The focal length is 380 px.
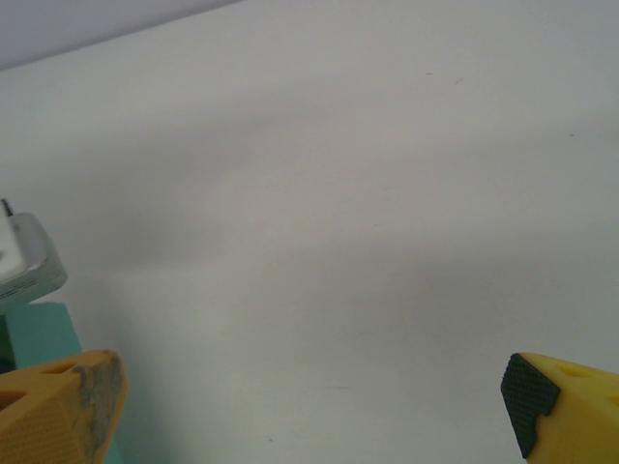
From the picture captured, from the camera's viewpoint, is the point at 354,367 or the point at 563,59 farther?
the point at 563,59

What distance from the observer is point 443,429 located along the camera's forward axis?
0.202 meters

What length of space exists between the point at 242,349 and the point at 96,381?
0.182 meters

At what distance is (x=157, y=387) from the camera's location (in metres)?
0.265

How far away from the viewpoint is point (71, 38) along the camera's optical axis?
0.589 metres

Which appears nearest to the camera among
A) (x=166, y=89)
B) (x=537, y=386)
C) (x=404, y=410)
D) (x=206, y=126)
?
(x=537, y=386)

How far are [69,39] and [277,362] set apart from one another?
63.2 centimetres

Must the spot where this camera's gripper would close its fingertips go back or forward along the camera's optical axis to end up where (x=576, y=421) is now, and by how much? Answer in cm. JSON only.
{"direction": "back", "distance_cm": 2.4}

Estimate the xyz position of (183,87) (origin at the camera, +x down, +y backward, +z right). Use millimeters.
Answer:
(-174, -453, -155)

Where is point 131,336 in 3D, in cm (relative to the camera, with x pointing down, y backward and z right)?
(8.2, -29.3, -14.1)

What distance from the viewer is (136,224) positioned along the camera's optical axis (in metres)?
0.356

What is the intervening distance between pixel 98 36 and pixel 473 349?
2.222 feet

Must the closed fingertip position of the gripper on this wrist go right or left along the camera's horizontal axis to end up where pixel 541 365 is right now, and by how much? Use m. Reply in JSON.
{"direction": "right", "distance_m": 0.049}

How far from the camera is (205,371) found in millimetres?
260

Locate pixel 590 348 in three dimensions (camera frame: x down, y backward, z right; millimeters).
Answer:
(63, -201, 150)

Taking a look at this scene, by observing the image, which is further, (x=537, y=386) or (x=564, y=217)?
(x=564, y=217)

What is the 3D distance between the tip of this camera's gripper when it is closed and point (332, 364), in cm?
15.2

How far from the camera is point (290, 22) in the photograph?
0.455 meters

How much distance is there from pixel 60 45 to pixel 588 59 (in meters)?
0.713

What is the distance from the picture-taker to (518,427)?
0.292 feet

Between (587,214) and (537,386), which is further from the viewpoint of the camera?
(587,214)

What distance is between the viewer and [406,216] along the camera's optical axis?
0.275m

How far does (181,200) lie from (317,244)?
0.489ft

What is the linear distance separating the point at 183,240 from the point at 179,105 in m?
0.191

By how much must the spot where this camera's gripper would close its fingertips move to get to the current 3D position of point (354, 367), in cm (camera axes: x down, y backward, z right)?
(4.8, -13.9, 2.5)

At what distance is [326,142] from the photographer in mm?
336

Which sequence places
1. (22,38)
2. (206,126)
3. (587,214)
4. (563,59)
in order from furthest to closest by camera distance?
(22,38), (206,126), (563,59), (587,214)
